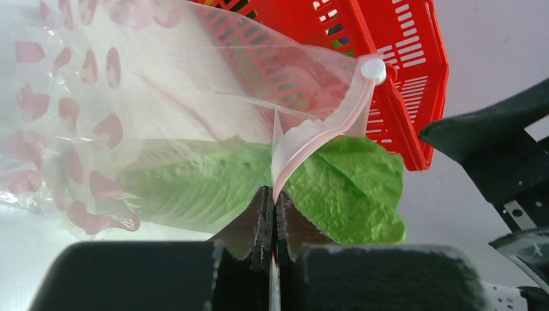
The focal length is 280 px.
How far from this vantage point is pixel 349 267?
0.03 meters

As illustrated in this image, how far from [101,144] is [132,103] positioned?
0.06 metres

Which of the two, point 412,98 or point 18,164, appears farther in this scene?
point 412,98

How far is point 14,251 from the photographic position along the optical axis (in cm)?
24.4

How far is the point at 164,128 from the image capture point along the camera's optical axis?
0.32m

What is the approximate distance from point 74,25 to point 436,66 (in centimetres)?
54.4

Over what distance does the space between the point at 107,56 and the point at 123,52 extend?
17mm

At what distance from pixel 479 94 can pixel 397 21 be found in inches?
11.46

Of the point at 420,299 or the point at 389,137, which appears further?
the point at 389,137

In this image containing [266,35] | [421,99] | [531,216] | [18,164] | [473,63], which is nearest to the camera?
[531,216]

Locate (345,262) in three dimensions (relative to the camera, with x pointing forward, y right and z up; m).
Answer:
(0.031, 0.008, -0.012)

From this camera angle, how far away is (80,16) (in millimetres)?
297

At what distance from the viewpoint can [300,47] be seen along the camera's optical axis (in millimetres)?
338

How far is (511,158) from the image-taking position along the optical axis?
0.694ft

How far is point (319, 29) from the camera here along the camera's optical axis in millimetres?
304

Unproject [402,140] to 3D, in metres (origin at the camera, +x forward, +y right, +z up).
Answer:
(0.345, 0.157, 0.021)

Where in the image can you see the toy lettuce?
(193,188)

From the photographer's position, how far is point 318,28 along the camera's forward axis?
303 millimetres
